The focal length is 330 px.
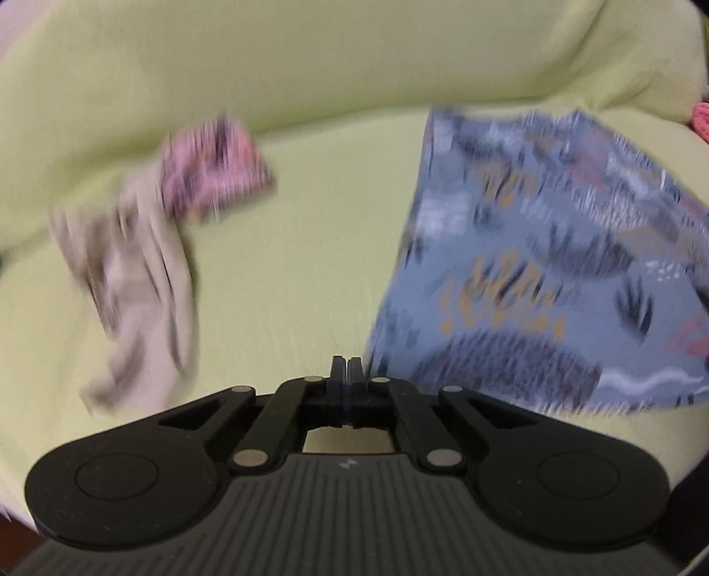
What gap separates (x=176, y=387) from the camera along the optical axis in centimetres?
18.7

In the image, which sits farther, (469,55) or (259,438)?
(469,55)

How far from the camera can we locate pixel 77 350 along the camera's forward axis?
226 millimetres

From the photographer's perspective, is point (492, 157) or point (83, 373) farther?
point (492, 157)

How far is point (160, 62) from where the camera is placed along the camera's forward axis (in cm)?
37.6

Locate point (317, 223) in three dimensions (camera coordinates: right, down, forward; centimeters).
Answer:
(-3.0, -5.9, 29.7)

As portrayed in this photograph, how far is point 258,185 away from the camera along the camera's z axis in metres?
0.342

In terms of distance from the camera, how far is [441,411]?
88 mm

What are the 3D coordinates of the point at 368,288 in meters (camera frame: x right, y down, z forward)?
(0.013, 0.000, 0.236)

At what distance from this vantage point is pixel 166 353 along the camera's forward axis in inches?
7.74

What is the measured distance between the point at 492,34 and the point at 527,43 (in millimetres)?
76

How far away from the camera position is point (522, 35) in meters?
0.388

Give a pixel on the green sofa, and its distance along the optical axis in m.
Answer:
(310, 248), 0.276 m

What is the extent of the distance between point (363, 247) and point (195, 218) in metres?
0.202

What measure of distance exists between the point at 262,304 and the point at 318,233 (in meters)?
0.085

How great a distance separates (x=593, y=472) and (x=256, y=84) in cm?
56.6

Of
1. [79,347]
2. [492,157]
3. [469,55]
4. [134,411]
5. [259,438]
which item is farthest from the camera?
[469,55]

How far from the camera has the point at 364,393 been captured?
4.18 inches
